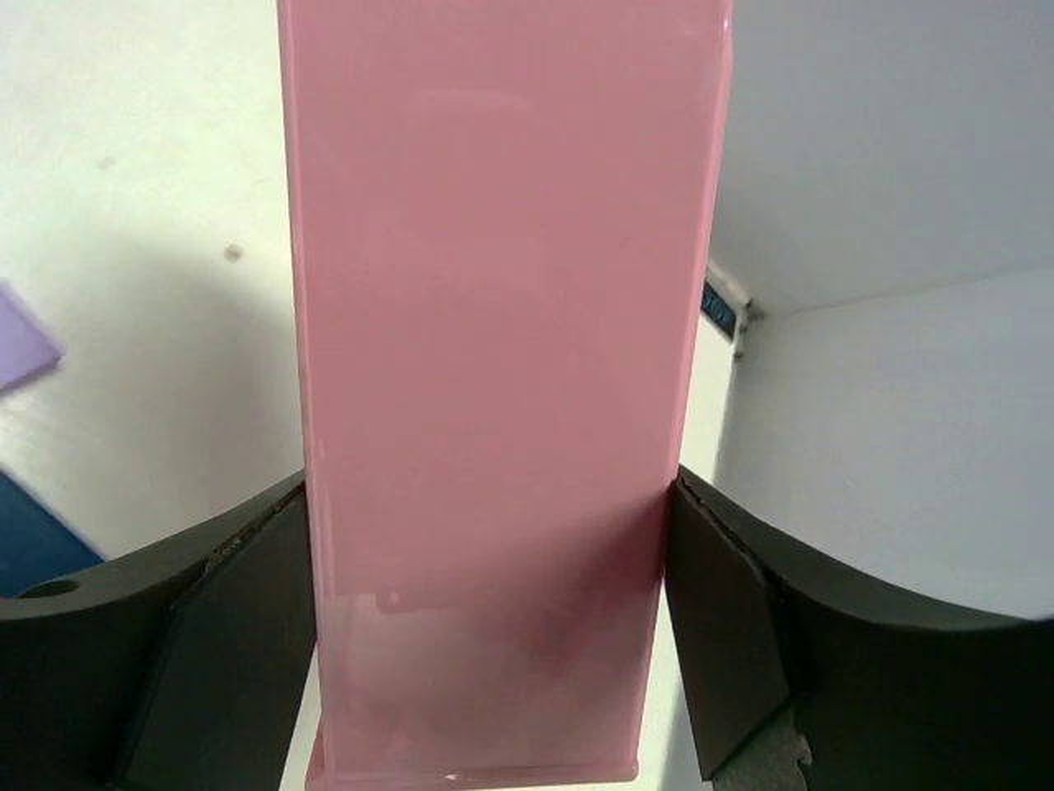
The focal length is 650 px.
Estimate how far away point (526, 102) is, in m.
0.099
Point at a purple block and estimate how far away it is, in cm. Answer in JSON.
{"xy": [30, 355], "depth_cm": 21.5}
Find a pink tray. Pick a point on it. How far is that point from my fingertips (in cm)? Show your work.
Where the fingertips would meet: pixel (500, 477), depth ≈ 14.9 cm
Pink tray: pixel (503, 160), depth ≈ 10.1 cm
Ahead = object depth − fingertip depth = 10.1 − 14.9 = -4.8 cm
Right of the fingertips ≈ 0.2 cm
Down from the fingertips ≈ -5.5 cm
Distance = √(ahead² + right² + down²) = √((-4.8)² + 0.2² + (-5.5)²) = 7.3 cm
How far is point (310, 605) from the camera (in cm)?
12.4
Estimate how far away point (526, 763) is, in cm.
13.9
